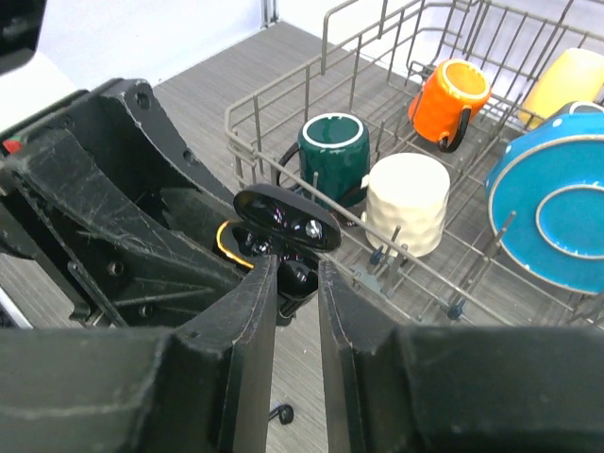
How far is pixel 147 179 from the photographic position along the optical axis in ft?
0.590

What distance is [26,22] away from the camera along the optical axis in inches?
5.29

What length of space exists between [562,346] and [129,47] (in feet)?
2.544

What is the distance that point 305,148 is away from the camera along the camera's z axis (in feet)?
1.341

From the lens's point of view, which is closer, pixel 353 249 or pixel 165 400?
pixel 165 400

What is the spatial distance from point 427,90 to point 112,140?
1.494ft

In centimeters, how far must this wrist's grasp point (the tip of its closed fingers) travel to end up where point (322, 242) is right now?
2.6

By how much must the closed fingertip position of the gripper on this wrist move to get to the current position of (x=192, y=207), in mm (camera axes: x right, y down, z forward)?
(-51, -27, 30)

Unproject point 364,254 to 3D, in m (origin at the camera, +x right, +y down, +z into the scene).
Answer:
(0.077, 0.035, 0.462)

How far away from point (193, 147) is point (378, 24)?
32.2 cm

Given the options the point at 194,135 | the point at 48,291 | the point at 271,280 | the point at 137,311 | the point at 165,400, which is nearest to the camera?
the point at 165,400

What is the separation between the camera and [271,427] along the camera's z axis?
13.75 inches

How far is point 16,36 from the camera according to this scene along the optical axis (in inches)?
5.32

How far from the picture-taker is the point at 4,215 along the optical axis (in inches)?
5.38

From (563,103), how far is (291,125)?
0.393 metres

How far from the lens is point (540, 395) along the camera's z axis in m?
0.030

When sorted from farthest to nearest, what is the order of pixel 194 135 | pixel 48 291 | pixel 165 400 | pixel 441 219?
pixel 194 135
pixel 48 291
pixel 441 219
pixel 165 400

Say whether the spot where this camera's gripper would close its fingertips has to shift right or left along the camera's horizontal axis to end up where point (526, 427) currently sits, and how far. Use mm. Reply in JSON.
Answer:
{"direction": "right", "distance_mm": 20}

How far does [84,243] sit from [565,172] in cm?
37.2

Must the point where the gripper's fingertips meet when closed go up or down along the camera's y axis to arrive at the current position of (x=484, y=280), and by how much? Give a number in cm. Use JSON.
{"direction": "down", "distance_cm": 4.9}

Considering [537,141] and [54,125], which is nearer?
[54,125]

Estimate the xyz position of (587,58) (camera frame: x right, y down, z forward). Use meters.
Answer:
(0.378, -0.222, 0.486)

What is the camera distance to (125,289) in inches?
6.59

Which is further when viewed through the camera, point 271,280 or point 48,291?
point 48,291

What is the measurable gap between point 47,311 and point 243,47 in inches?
23.02

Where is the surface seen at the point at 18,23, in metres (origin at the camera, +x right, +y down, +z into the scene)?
(-0.102, -0.073, 0.131)

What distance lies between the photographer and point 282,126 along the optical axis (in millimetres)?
601
